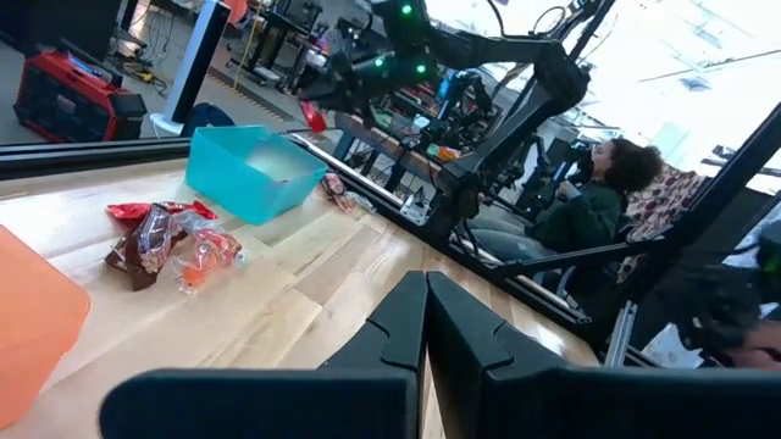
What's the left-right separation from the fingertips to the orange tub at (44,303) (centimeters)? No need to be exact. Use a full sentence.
The lateral shift required before the jaws line up with the orange tub at (44,303) is 17 centimeters left.
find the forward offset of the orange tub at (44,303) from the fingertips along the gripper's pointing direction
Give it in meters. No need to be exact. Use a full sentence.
The forward offset of the orange tub at (44,303) from the gripper's fingertips along the gripper's pointing direction is 0.06 meters.
